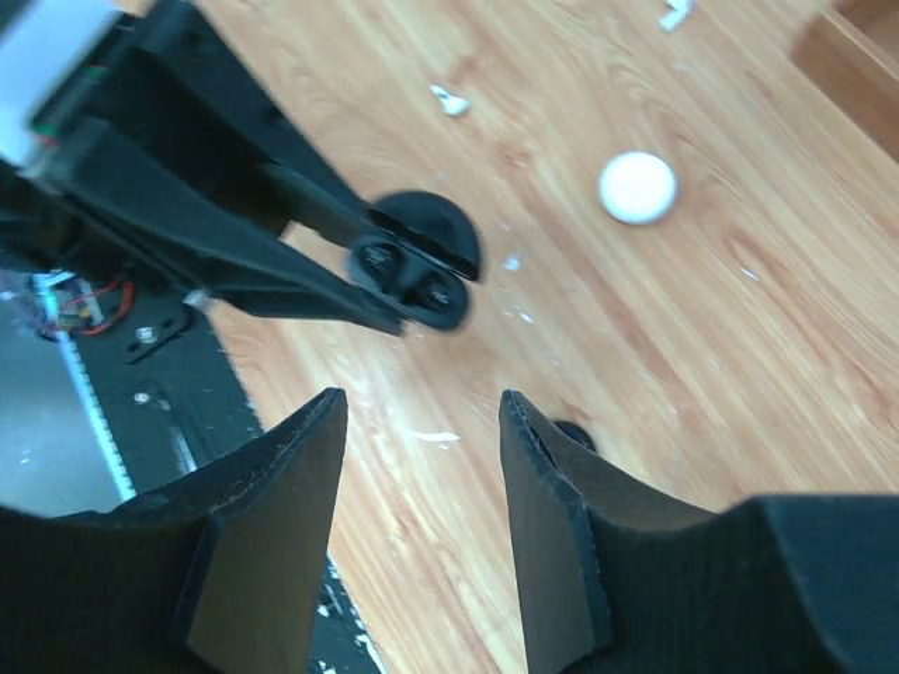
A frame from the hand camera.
How big is the sideways gap from the hand to the case at 415,274, and which way? Tell me briefly.

Something like 0.4 cm left.

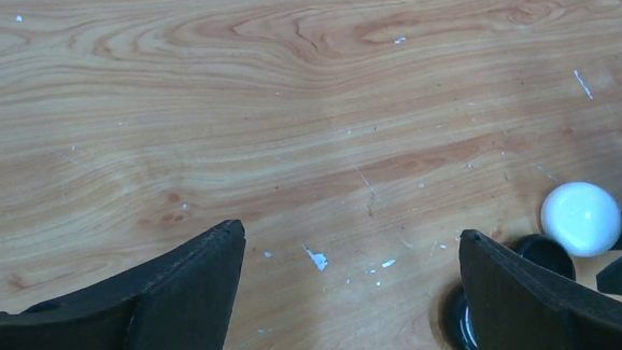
How big is the sideways gap from the hand to the white case at 581,219, and which way? Tell me briefly.

Something like 14.8 cm right.

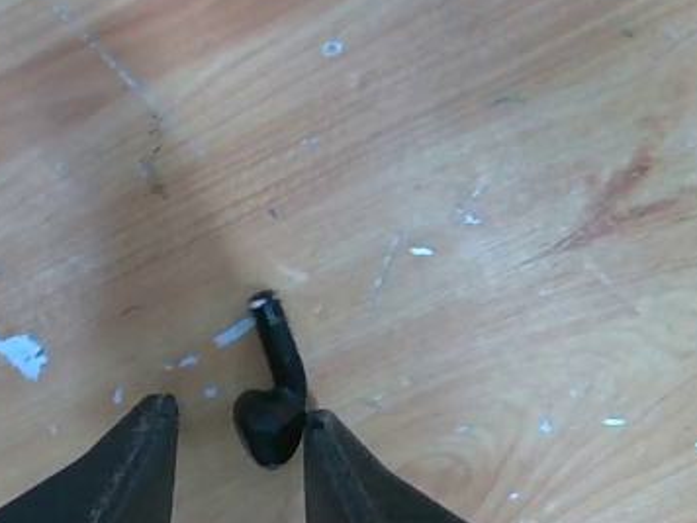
How big is the sideways gap from the hand to the black earbud, and which way? Tell me briefly.

Something like 0.9 cm right.

